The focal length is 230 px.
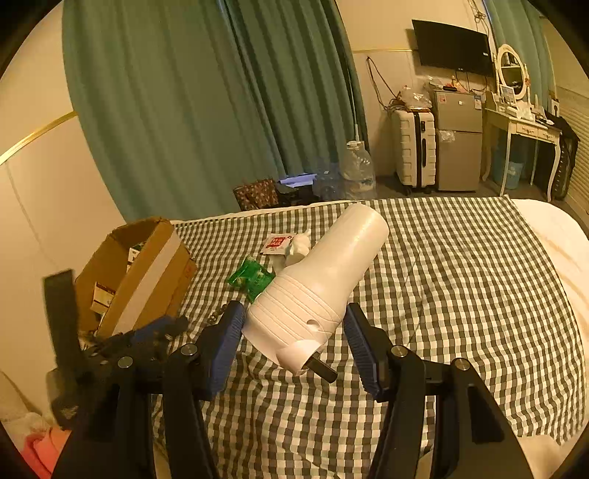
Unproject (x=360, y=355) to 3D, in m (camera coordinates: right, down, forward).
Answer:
(0.026, 0.045, 0.082)

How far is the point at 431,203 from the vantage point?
1.352 feet

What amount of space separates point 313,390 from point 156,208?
983mm

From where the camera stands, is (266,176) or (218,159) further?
(266,176)

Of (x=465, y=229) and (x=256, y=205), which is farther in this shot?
(x=256, y=205)

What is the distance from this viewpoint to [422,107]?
1125 millimetres

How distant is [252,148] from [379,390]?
1.92m

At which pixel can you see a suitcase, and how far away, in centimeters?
(414, 147), 129.1 centimeters

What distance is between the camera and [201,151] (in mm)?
1158

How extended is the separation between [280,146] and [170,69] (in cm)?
127.3

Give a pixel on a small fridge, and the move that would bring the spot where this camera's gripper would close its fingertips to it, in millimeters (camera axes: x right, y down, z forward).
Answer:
[458,140], offset (1116, -750, 1002)

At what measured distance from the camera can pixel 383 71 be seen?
1288 mm

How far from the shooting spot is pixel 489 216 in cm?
34.4

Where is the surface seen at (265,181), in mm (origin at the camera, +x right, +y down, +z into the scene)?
(-240, -510, 1770)

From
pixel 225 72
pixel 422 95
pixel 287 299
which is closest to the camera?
pixel 287 299

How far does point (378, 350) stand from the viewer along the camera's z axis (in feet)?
0.25

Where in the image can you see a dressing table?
[523,125]

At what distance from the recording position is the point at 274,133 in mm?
1885

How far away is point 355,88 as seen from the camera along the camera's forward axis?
57.48 inches

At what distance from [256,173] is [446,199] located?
1.64m
